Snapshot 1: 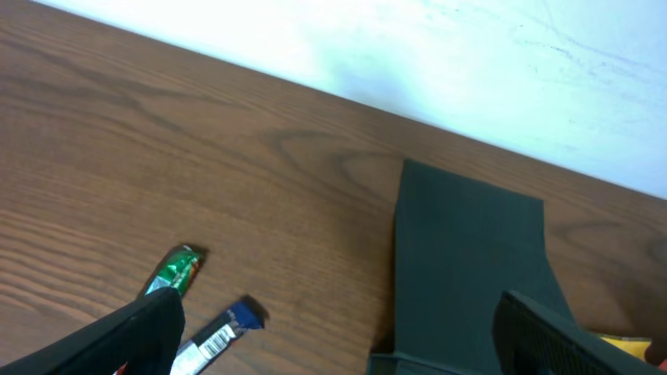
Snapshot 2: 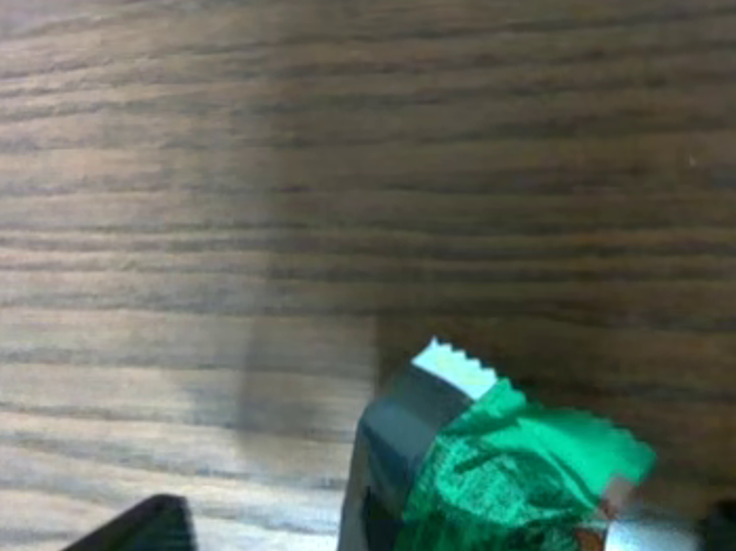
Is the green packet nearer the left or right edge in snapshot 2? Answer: right
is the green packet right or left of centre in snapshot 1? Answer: left
